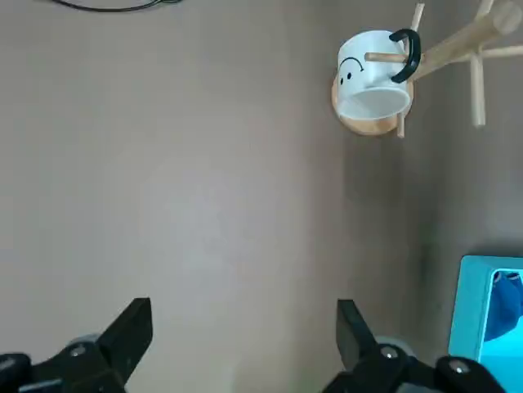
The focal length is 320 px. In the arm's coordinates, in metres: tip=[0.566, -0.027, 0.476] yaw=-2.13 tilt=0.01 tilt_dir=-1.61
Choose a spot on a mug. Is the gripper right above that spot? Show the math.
Mug: at (373, 92)
Going straight down, the gripper lands at: (260, 197)
Offset right in the picture ~ 0.150 m
Offset up in the picture ~ 0.159 m
Picture right, in the arm's axes = (cos(yaw), sin(yaw)) = (cos(-2.13), sin(-2.13)) = (-0.531, -0.848)
Picture up, in the arm's axes = (-sin(yaw), cos(yaw)) = (0.848, -0.531)
Move = offset right * picture right + offset up * picture up = 0.150 * (-0.531, -0.848) + 0.159 * (0.848, -0.531) = (0.055, -0.212) m
Target = tip + move = (0.566, -0.027) + (0.055, -0.212) = (0.621, -0.239) m
Length of the move = sqrt(0.055**2 + (-0.212)**2) = 0.219 m
Lined up (within 0.02 m)? 0.219 >= 0.02, so no
